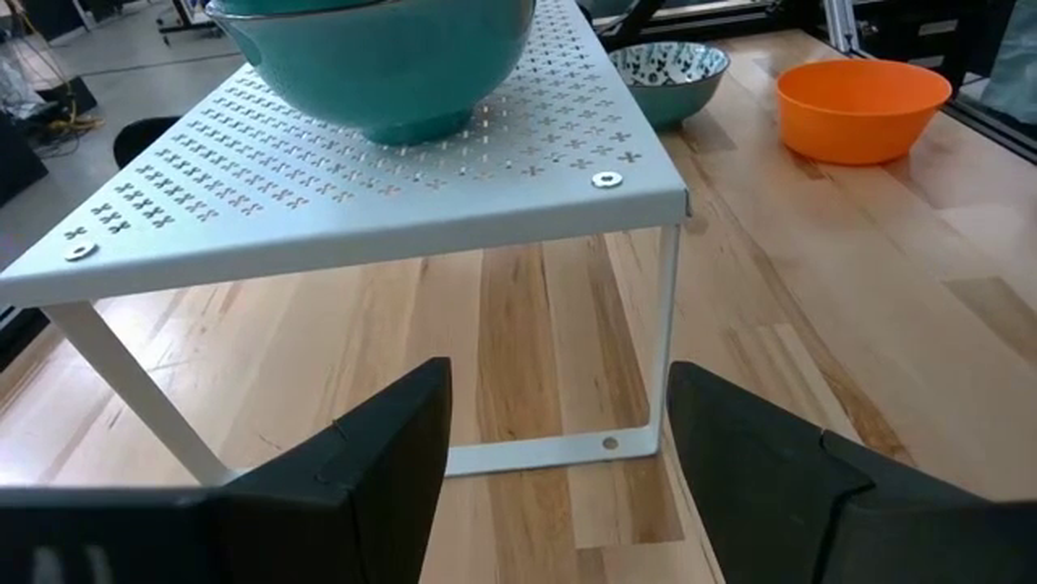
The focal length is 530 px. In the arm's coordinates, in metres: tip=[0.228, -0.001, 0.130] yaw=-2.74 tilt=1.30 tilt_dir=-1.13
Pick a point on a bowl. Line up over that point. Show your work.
Bowl: at (830, 132)
Where the gripper would land: below the picture
Error right in the picture ≈ 0.211 m
Error up in the picture ≈ 0.312 m
Picture right, in the arm's axes = (cos(yaw), sin(yaw)) = (cos(-2.74), sin(-2.74)) = (-0.920, -0.391)
Picture up, in the arm's axes = (-sin(yaw), cos(yaw)) = (0.391, -0.920)
Move = error right · picture right + error up · picture up = 0.211 · (-0.920, -0.391) + 0.312 · (0.391, -0.920) = (-0.072, -0.370) m
New position = tip + move = (0.228, -0.001) + (-0.072, -0.370) = (0.156, -0.371) m
Distance to move = √((-0.072)² + (-0.370)²) = 0.377 m
Lined up before the move (within 0.02 m)? 0.377 ≥ 0.02, so no
